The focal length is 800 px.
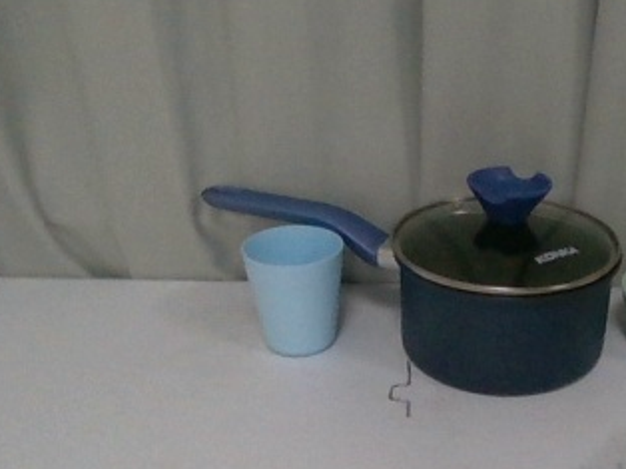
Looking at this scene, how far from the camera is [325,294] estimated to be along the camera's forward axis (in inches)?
23.87

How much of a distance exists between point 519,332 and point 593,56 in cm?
21.6

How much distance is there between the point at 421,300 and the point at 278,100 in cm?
19.8

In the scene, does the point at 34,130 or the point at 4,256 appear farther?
the point at 4,256

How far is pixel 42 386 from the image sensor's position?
612mm

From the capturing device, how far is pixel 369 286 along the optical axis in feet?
2.376

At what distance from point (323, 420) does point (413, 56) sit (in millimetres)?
279

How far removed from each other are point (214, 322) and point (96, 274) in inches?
5.81

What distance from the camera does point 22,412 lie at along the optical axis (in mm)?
583

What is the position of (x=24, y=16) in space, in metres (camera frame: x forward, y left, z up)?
(0.649, 0.211, 0.159)

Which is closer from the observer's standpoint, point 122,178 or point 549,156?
point 549,156

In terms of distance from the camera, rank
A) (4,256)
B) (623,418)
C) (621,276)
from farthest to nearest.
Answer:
(4,256), (621,276), (623,418)

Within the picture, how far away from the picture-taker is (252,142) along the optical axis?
0.660m

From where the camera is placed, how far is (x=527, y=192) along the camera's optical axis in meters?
0.554

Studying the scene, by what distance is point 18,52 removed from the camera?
0.663 meters

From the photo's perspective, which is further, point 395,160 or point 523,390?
point 395,160

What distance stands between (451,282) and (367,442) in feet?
0.397

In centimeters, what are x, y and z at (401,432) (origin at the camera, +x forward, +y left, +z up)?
(52.7, -6.0, -13.4)

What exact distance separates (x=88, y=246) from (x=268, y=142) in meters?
0.206

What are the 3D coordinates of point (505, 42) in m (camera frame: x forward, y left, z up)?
(0.594, -0.142, 0.140)

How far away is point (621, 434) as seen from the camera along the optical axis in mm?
506

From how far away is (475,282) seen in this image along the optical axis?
1.728 ft

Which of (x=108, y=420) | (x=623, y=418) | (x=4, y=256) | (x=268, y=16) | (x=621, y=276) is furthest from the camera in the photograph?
(x=4, y=256)
